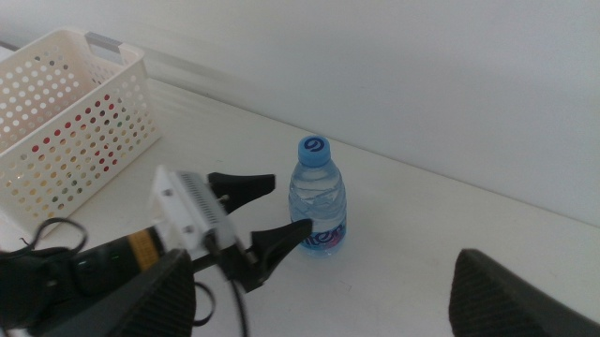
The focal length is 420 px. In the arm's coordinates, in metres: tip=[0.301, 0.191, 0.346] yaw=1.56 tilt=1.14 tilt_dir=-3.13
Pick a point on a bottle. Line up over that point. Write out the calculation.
Bottle: at (317, 198)
Spot straight below the gripper: below the picture
Offset right in the picture ≈ -0.001 m
Offset up in the picture ≈ 0.220 m
Picture right, in the arm's axes = (cos(yaw), sin(yaw)) = (cos(1.56), sin(1.56)) = (0.011, 1.000)
Picture up, in the arm's axes = (-sin(yaw), cos(yaw)) = (-1.000, 0.011)
Move = offset right · picture right + offset up · picture up = -0.001 · (0.011, 1.000) + 0.220 · (-1.000, 0.011) = (-0.220, 0.001) m
New position = tip + move = (0.301, 0.191) + (-0.220, 0.001) = (0.081, 0.192) m
Distance to move = √((-0.220)² + 0.001²) = 0.220 m
Lined up before moving (within 0.02 m)? 0.220 ≥ 0.02, so no
